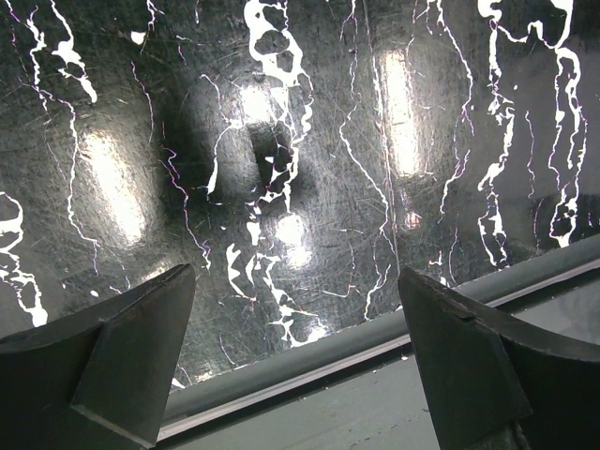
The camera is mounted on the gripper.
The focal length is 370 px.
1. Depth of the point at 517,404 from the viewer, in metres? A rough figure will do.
Looks like 0.07m.
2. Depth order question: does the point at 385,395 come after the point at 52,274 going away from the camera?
Yes.
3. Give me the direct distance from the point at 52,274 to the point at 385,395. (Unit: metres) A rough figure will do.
The distance is about 0.24m.
